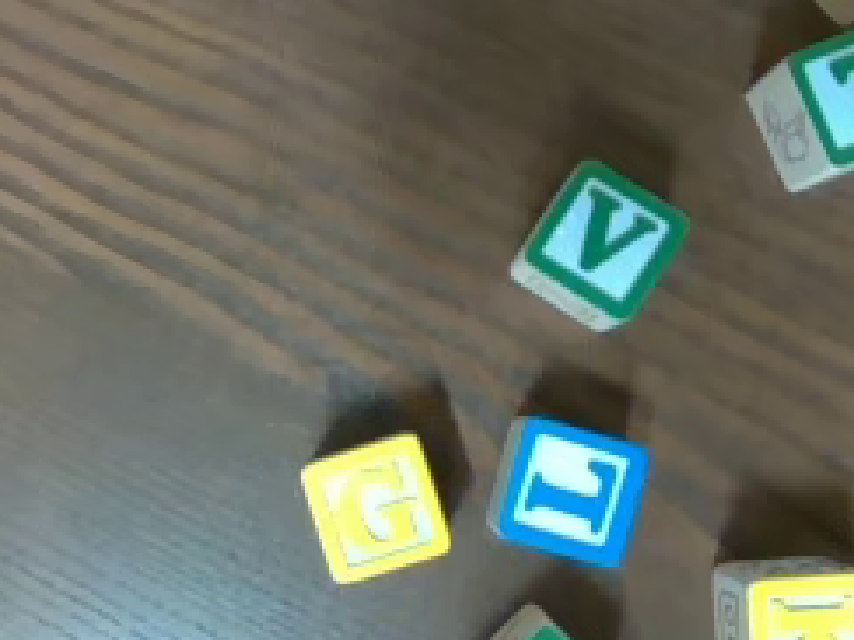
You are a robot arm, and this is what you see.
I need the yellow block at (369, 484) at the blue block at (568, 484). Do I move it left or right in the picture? right
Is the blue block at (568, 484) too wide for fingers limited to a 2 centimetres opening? yep
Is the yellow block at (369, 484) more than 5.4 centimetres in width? nope
